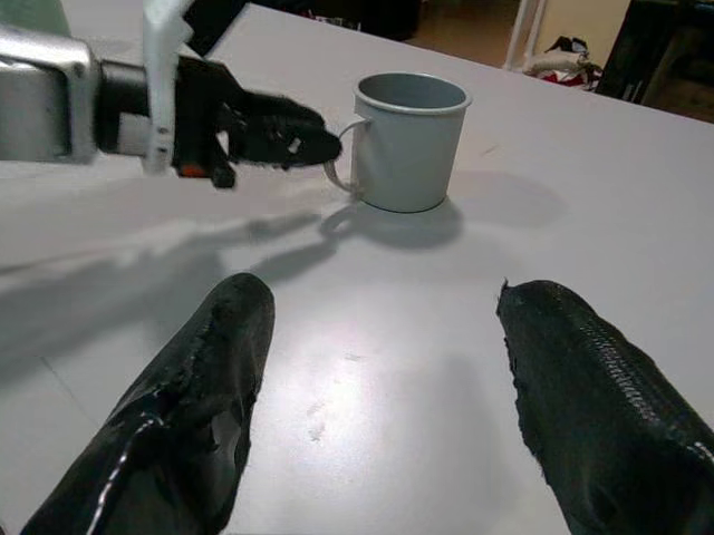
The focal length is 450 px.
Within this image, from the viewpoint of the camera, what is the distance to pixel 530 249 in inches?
11.78

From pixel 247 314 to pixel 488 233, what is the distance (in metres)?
0.252

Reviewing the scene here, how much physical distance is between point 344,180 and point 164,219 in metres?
0.138

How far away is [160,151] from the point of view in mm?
221

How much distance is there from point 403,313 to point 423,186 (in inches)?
4.59

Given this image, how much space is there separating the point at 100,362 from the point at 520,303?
208mm

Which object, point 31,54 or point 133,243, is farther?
point 133,243

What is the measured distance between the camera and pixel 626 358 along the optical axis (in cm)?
6.5

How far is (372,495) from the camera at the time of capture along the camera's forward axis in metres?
0.175

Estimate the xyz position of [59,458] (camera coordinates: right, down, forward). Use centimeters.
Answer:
(-12.1, 8.0, 18.3)

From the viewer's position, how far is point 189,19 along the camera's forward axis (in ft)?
0.692

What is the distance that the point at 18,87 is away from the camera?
18.6 centimetres

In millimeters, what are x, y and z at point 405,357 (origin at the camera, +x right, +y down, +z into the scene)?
(24, 47, 225)

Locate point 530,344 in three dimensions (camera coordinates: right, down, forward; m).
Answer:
(0.032, 0.015, 0.084)

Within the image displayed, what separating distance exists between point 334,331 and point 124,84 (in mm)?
155

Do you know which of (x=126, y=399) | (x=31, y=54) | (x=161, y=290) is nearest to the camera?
(x=126, y=399)

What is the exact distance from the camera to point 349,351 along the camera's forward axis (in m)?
0.227

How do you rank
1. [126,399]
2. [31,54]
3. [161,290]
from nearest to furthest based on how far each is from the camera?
1. [126,399]
2. [31,54]
3. [161,290]

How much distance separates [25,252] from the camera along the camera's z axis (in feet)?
0.897

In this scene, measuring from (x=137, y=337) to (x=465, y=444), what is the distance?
168mm

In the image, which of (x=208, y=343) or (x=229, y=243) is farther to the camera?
(x=229, y=243)

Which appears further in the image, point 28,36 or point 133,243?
point 133,243

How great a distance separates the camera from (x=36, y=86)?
18.9 centimetres
